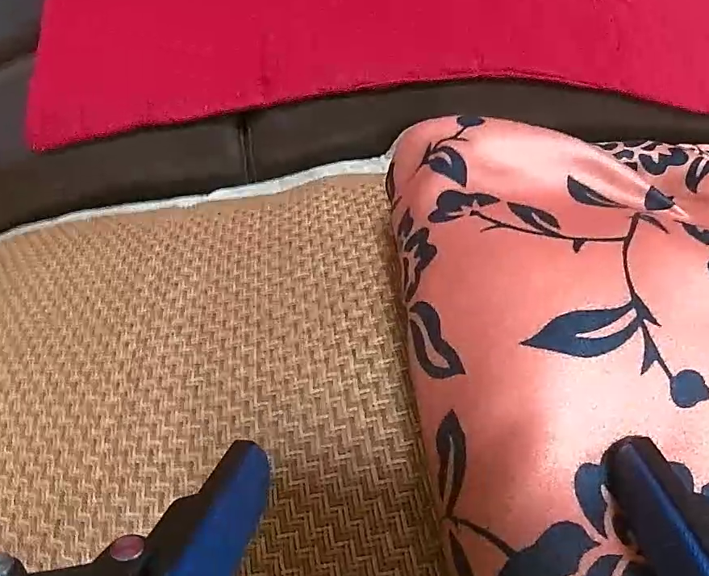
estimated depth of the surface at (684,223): 16 cm
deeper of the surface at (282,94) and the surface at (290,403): the surface at (282,94)
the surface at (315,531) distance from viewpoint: 16 cm
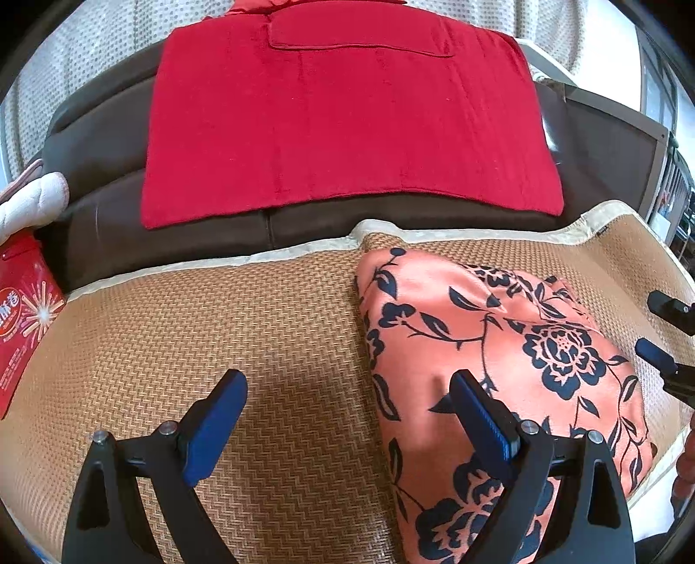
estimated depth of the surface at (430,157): 38 cm
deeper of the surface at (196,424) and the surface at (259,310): the surface at (259,310)
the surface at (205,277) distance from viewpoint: 31 cm
